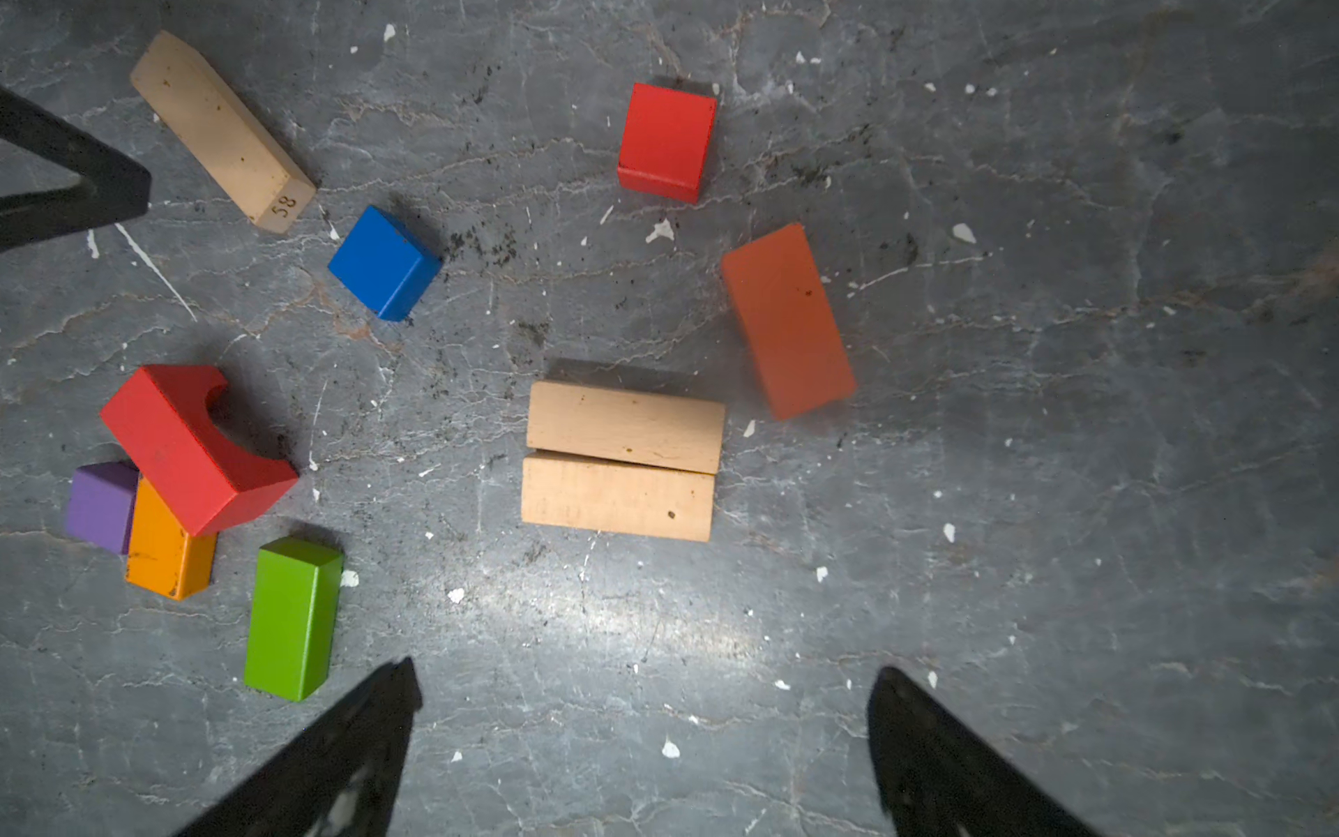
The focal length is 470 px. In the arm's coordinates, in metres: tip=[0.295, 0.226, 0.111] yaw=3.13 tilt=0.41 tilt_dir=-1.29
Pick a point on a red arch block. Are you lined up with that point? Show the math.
Red arch block: at (220, 486)
Where the gripper would land: (663, 543)
Error right in the image ≈ -0.172 m
Error up in the image ≈ 0.020 m
Image right, in the arm's axes = (cos(yaw), sin(yaw)) = (cos(3.13), sin(3.13)) = (-1.000, 0.012)
Image up, in the arm's axes = (-sin(yaw), cos(yaw)) = (-0.012, -1.000)
Move = error right * image right + error up * image up = -0.172 * (-1.000, 0.012) + 0.020 * (-0.012, -1.000) = (0.172, -0.022) m
New position = tip + move = (0.295, 0.226) + (0.172, -0.022) = (0.467, 0.204) m
Length of the move = sqrt(0.172^2 + (-0.022)^2) = 0.173 m
Lined up (within 0.02 m)? 0.173 >= 0.02, so no
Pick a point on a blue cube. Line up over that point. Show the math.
Blue cube: at (383, 266)
Where the gripper would land: (663, 543)
Error right in the image ≈ -0.108 m
Error up in the image ≈ 0.100 m
Image right, in the arm's axes = (cos(yaw), sin(yaw)) = (cos(3.13), sin(3.13)) = (-1.000, 0.012)
Image up, in the arm's axes = (-sin(yaw), cos(yaw)) = (-0.012, -1.000)
Move = error right * image right + error up * image up = -0.108 * (-1.000, 0.012) + 0.100 * (-0.012, -1.000) = (0.107, -0.101) m
New position = tip + move = (0.295, 0.226) + (0.107, -0.101) = (0.402, 0.125) m
Length of the move = sqrt(0.107^2 + (-0.101)^2) = 0.147 m
Lined up before moving (within 0.02 m)? 0.147 >= 0.02, so no
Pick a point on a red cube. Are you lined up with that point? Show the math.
Red cube: at (671, 117)
Where the gripper would land: (663, 543)
Error right in the image ≈ 0.003 m
Error up in the image ≈ 0.145 m
Image right, in the arm's axes = (cos(yaw), sin(yaw)) = (cos(3.13), sin(3.13)) = (-1.000, 0.012)
Image up, in the arm's axes = (-sin(yaw), cos(yaw)) = (-0.012, -1.000)
Move = error right * image right + error up * image up = 0.003 * (-1.000, 0.012) + 0.145 * (-0.012, -1.000) = (-0.005, -0.145) m
New position = tip + move = (0.295, 0.226) + (-0.005, -0.145) = (0.290, 0.081) m
Length of the move = sqrt((-0.005)^2 + (-0.145)^2) = 0.145 m
Lined up (within 0.02 m)? 0.145 >= 0.02, so no
